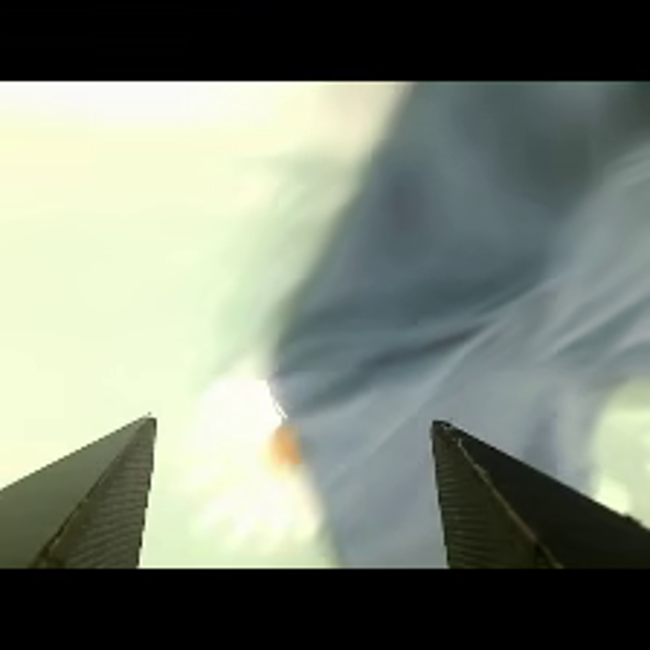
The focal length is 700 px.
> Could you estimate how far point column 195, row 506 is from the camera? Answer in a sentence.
Point column 195, row 506 appears at a camera distance of 296 millimetres.
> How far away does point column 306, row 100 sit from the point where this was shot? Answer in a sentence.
The z-distance from the camera to point column 306, row 100 is 237 millimetres.
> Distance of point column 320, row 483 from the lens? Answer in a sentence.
The range from the camera to point column 320, row 483 is 322 millimetres.
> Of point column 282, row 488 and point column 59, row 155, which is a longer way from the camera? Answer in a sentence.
Of point column 282, row 488 and point column 59, row 155, the more distant from the viewpoint is point column 282, row 488.
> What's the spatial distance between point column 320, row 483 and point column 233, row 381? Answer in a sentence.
The segment joining point column 320, row 483 and point column 233, row 381 has a length of 79 millimetres.
